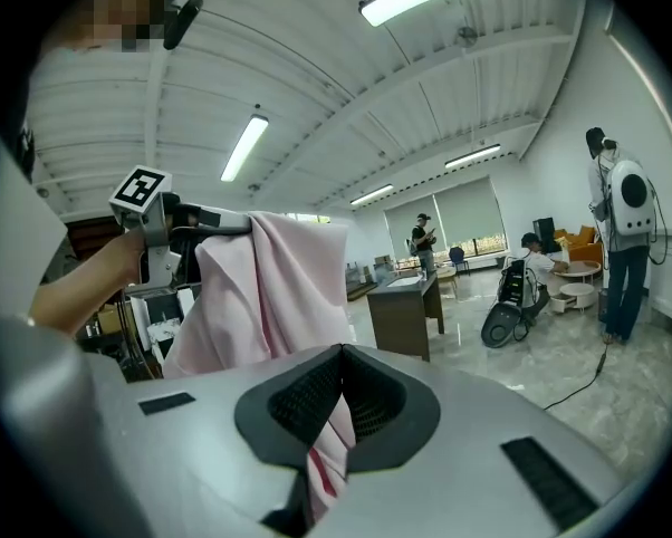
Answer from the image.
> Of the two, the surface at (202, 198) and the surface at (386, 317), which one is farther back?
the surface at (202, 198)
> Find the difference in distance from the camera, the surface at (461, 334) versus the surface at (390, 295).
25 centimetres
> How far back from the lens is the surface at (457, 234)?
388 centimetres
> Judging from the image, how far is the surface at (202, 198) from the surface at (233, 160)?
153 centimetres
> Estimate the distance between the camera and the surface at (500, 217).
309 centimetres
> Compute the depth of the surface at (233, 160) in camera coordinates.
168 centimetres
